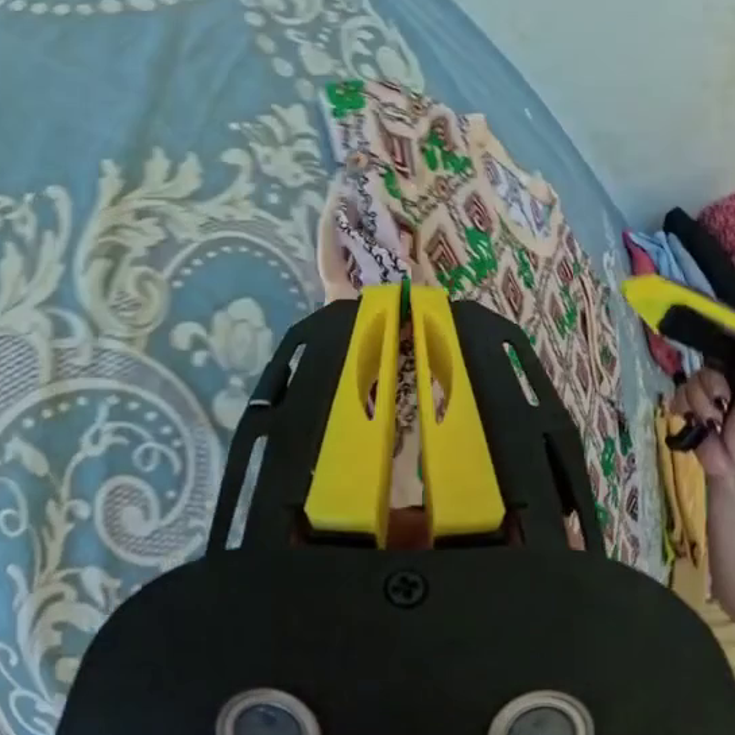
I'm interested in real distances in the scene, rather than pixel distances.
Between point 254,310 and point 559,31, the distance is 0.696 m.
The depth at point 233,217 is 0.172 m.
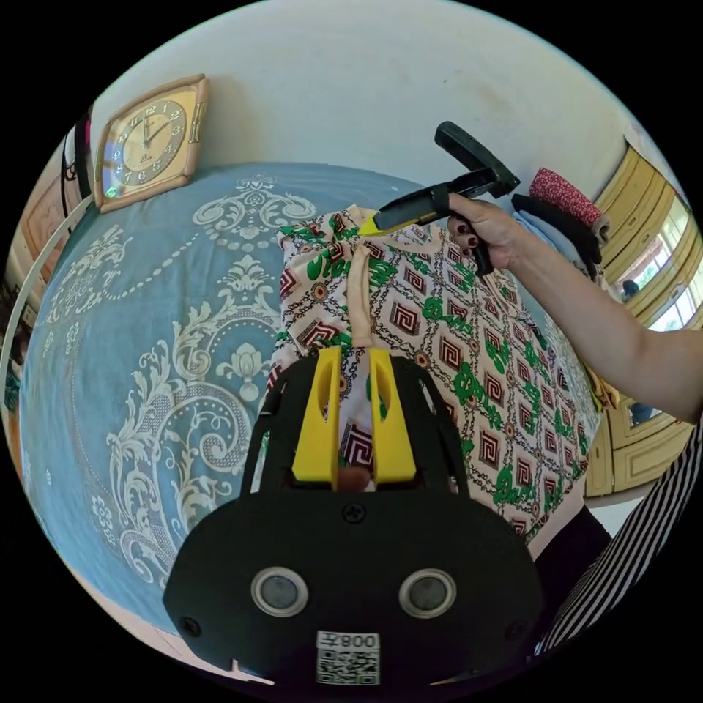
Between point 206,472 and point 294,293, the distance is 0.195 m.
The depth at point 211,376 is 0.167 m.
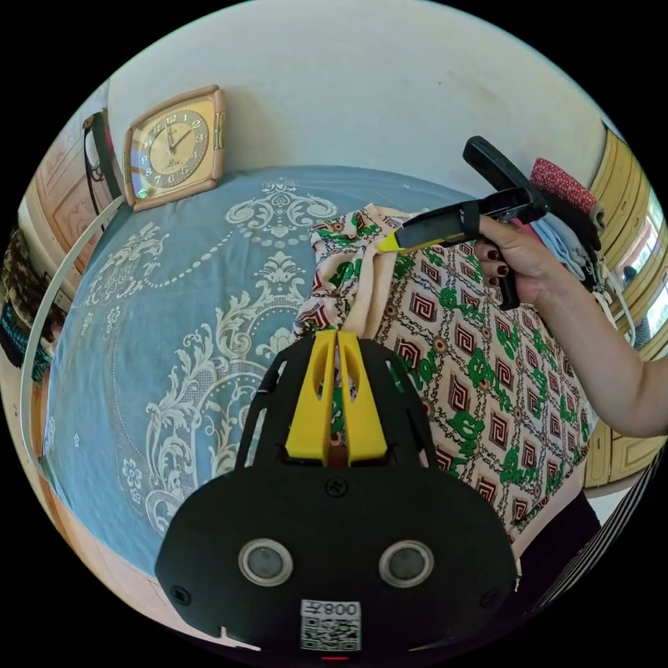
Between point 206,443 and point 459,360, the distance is 0.303 m.
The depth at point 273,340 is 0.213 m.
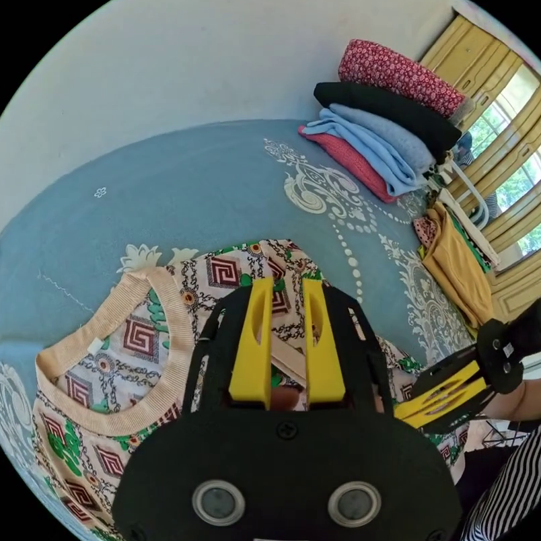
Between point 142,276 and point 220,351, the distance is 0.142 m.
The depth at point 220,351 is 0.075 m.
